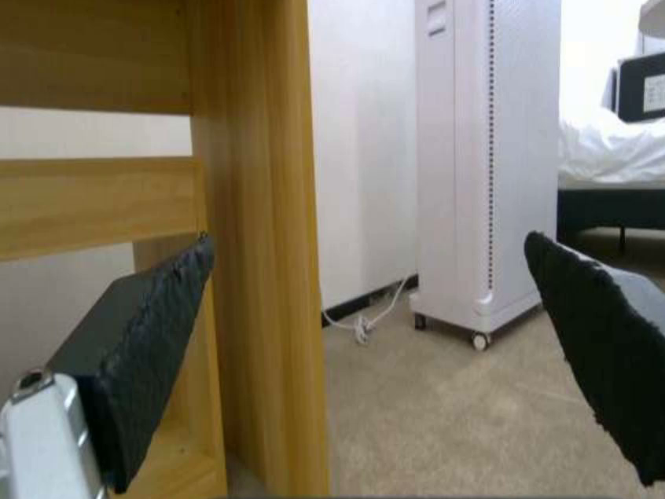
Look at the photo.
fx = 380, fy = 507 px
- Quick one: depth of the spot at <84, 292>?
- Seen from the camera, the spot at <84, 292> lies at a depth of 975 mm.
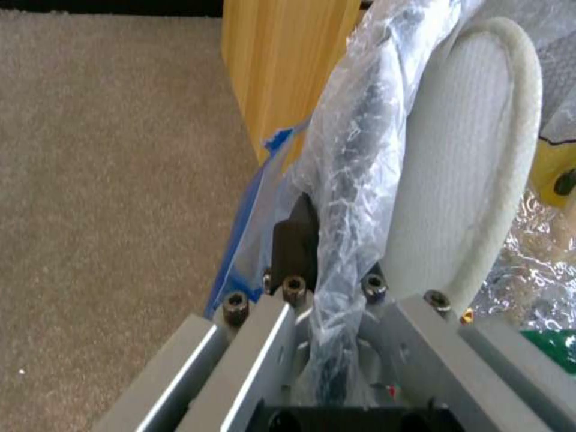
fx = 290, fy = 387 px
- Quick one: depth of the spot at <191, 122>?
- Seen from the camera, the spot at <191, 122> lies at a depth of 563 mm.
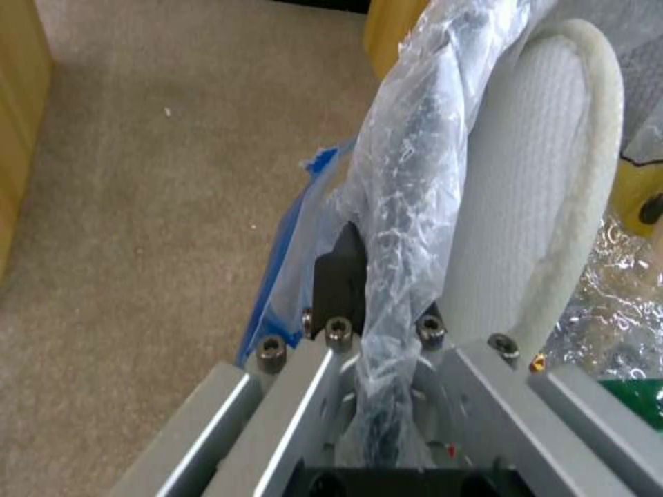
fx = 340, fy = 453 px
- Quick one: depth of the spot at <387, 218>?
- Seen from the camera, the spot at <387, 218> lies at a depth of 99 mm.
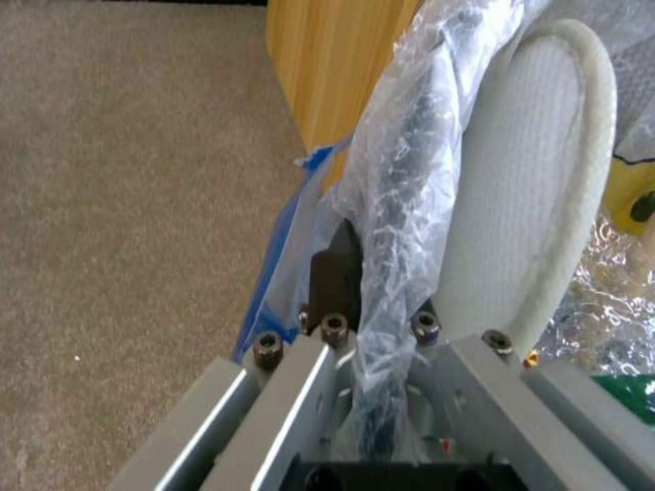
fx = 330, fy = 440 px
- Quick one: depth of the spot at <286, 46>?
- Seen from the camera, the spot at <286, 46> lies at a depth of 610 mm.
